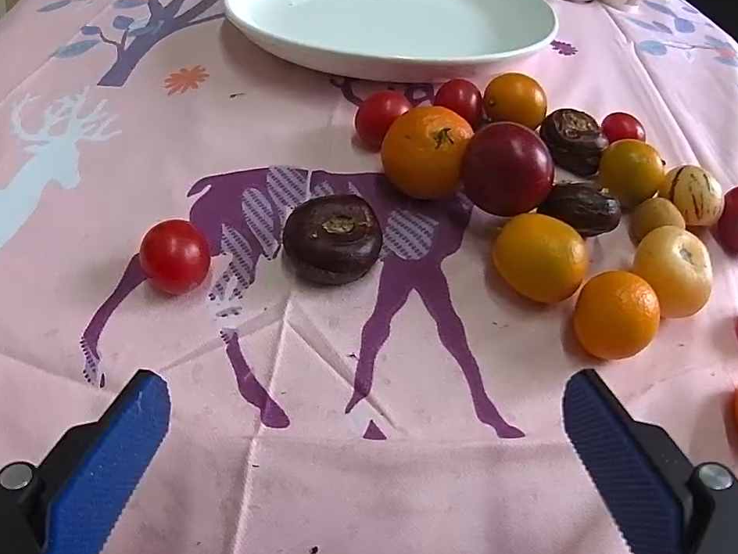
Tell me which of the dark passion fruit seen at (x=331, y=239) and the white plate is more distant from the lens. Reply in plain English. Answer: The white plate is further.
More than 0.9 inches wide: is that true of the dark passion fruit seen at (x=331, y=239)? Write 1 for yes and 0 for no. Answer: 1
